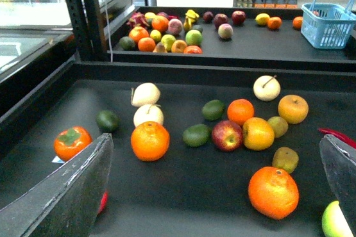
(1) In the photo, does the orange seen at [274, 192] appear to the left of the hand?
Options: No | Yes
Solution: No
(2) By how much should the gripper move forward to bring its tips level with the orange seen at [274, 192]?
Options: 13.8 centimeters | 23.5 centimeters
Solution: 23.5 centimeters
